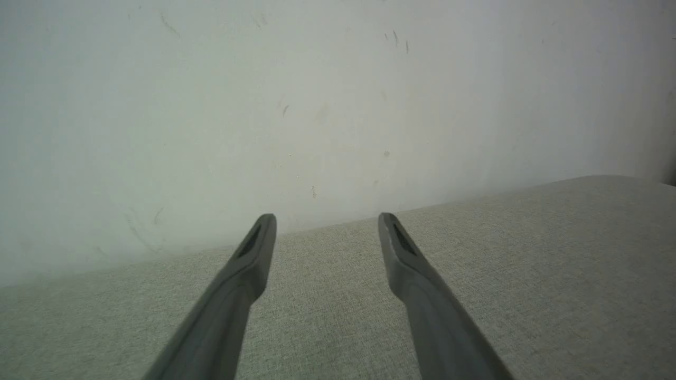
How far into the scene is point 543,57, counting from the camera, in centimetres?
About 43.3 cm.
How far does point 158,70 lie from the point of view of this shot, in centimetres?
Point 158,70 sits about 29.9 cm away.
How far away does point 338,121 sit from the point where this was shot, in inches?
Estimated at 15.1 in.
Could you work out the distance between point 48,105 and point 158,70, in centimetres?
Somewhere around 13.1 cm.
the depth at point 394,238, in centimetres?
About 8.6 cm from the camera.
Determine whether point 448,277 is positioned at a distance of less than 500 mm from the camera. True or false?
True
